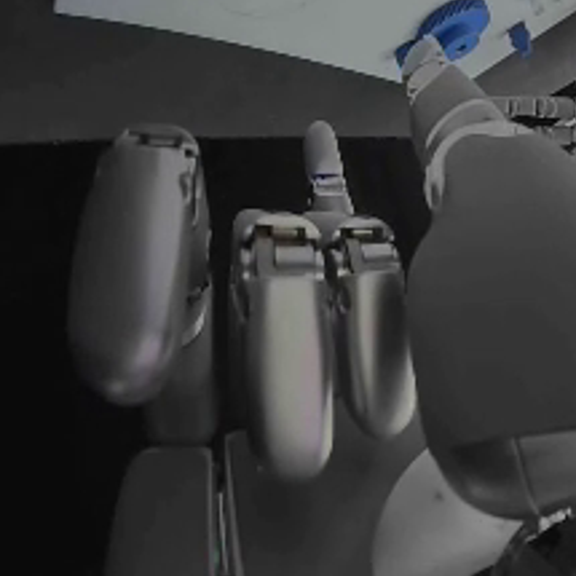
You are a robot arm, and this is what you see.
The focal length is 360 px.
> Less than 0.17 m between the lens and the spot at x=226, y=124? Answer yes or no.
No.
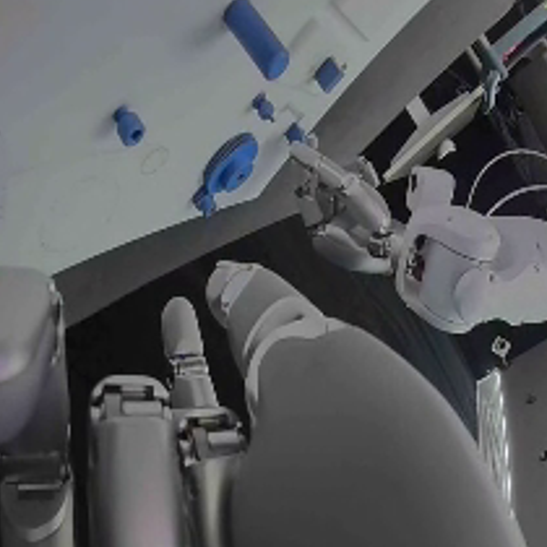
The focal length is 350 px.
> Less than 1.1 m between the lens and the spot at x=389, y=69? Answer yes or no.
Yes.
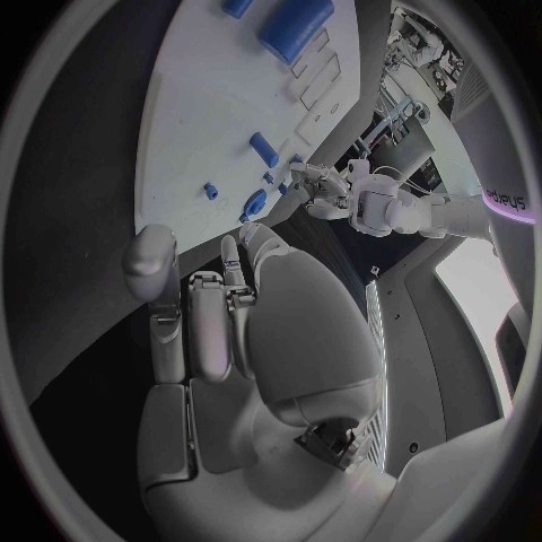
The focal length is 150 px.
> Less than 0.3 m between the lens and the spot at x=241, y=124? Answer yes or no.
Yes.
